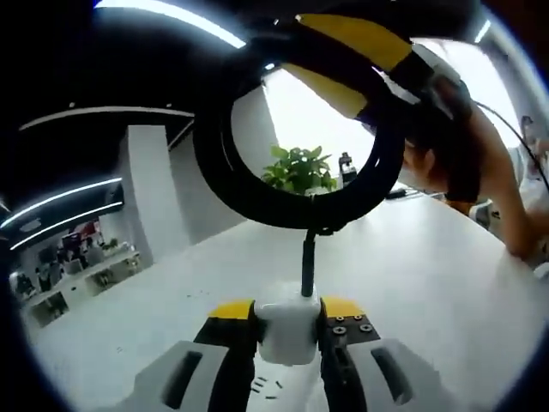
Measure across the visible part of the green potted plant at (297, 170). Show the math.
Real size: about 31.5 cm
Endpoints: (265, 170), (328, 170)
Size in pixels = 328 - 265 = 63 px
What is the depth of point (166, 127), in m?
2.64
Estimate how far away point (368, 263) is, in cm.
29.5
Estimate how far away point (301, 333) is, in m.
0.09
